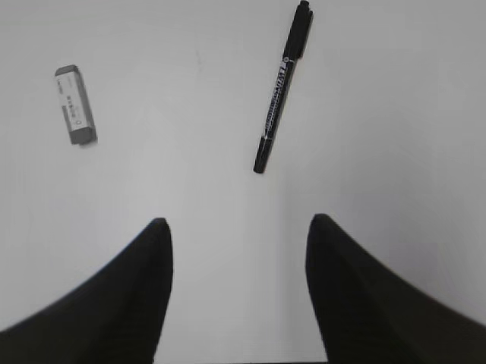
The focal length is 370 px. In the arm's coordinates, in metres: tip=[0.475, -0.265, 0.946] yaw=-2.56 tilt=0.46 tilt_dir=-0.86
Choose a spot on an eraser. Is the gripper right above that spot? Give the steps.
Eraser: pixel (73, 98)
Going straight down, the gripper lands at: (251, 208)
Offset right in the image ≈ -0.133 m
Offset up in the image ≈ 0.085 m
Image right, in the arm's axes = (cos(yaw), sin(yaw)) = (cos(-2.56), sin(-2.56)) = (-0.836, -0.549)
Image up, in the arm's axes = (-sin(yaw), cos(yaw)) = (0.549, -0.836)
Move = offset right × image right + offset up × image up = -0.133 × (-0.836, -0.549) + 0.085 × (0.549, -0.836) = (0.158, 0.002) m
Target = tip + move = (0.475, -0.265) + (0.158, 0.002) = (0.633, -0.263) m
Distance to move = √(0.158² + 0.002²) = 0.158 m
Lined up (within 0.02 m)? 0.158 ≥ 0.02, so no
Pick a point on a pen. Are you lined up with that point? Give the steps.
Pen: pixel (299, 29)
Going straight down, the gripper lands at: (251, 208)
Offset right in the image ≈ 0.037 m
Offset up in the image ≈ 0.135 m
Image right, in the arm's axes = (cos(yaw), sin(yaw)) = (cos(-2.56), sin(-2.56)) = (-0.836, -0.549)
Image up, in the arm's axes = (-sin(yaw), cos(yaw)) = (0.549, -0.836)
Move = offset right × image right + offset up × image up = 0.037 × (-0.836, -0.549) + 0.135 × (0.549, -0.836) = (0.043, -0.133) m
Target = tip + move = (0.475, -0.265) + (0.043, -0.133) = (0.518, -0.398) m
Distance to move = √(0.043² + (-0.133)²) = 0.140 m
Lined up (within 0.02 m)? 0.140 ≥ 0.02, so no
